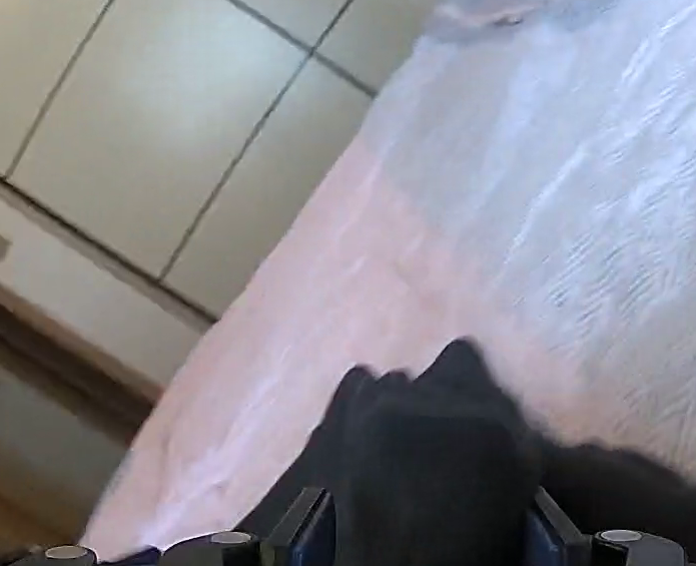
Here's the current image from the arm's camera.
[request] Depth estimate for the surface at (147, 136), please.
[reply] Approx. 2.36m
[request] Depth estimate for the surface at (244, 142), please.
[reply] Approx. 2.36m
[request] Depth estimate for the surface at (105, 39), please.
[reply] Approx. 2.27m
[request] Depth estimate for the surface at (135, 259), please.
[reply] Approx. 2.46m
[request] Depth estimate for the surface at (149, 6), please.
[reply] Approx. 2.24m
[request] Depth estimate for the surface at (220, 76), please.
[reply] Approx. 2.31m
[request] Checking: how far is the surface at (220, 76) from the surface at (149, 6)?
[reply] Approx. 0.34m
